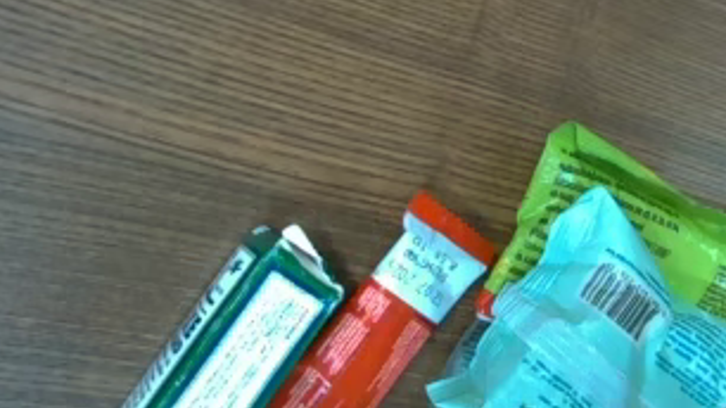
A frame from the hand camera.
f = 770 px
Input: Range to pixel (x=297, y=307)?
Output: 8.3 in
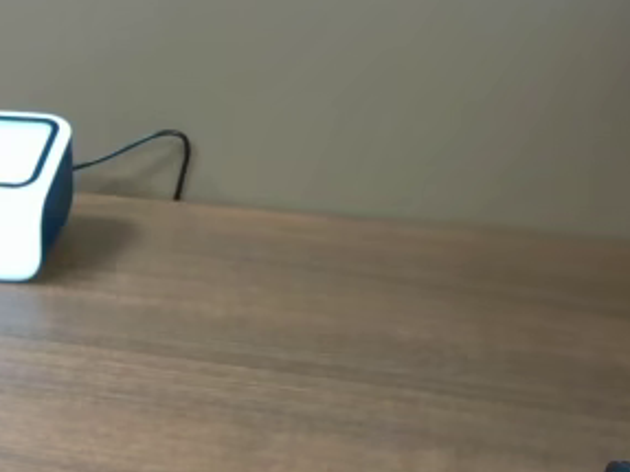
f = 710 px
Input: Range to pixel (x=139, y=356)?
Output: 16.6 in
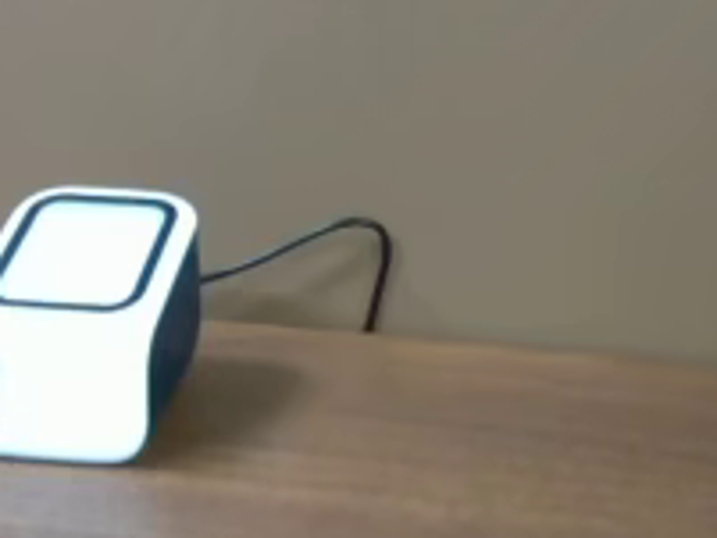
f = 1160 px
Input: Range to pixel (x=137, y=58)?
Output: 24.7 in
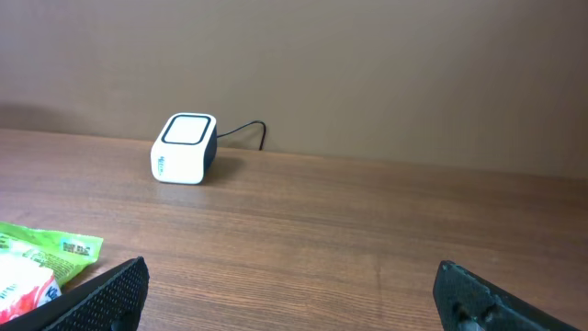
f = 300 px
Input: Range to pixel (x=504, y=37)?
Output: 19.5 in
